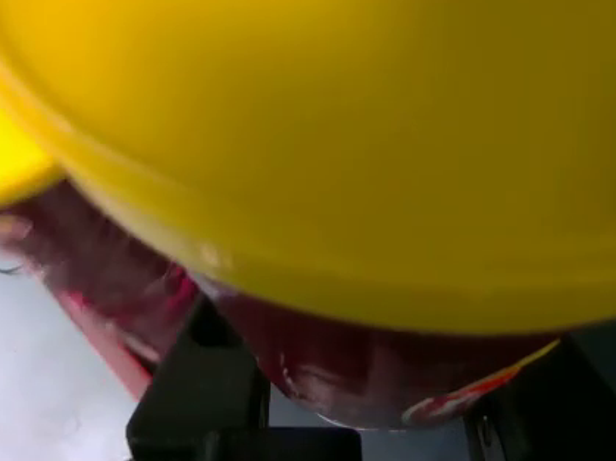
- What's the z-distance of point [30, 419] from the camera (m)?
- 1.220 m
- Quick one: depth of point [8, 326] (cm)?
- 133.3 cm
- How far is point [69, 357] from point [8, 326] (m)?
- 0.218 m
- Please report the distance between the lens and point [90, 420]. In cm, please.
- 120.3 cm
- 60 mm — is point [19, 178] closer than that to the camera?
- no
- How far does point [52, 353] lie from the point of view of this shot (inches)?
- 50.6 in
